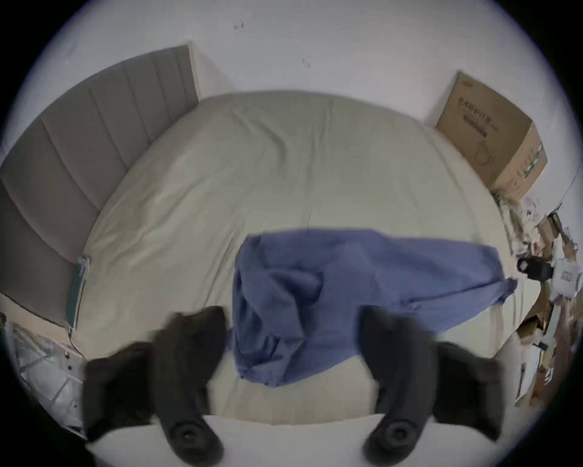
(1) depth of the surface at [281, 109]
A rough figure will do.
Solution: Around 52 centimetres
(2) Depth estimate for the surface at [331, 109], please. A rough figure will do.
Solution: Around 56 centimetres
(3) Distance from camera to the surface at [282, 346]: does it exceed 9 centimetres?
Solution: Yes
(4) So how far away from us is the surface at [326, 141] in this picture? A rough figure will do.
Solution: Around 41 centimetres
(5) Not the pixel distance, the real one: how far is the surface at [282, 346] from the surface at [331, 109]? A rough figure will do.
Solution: Around 75 centimetres
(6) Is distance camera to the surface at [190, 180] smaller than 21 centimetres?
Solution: No
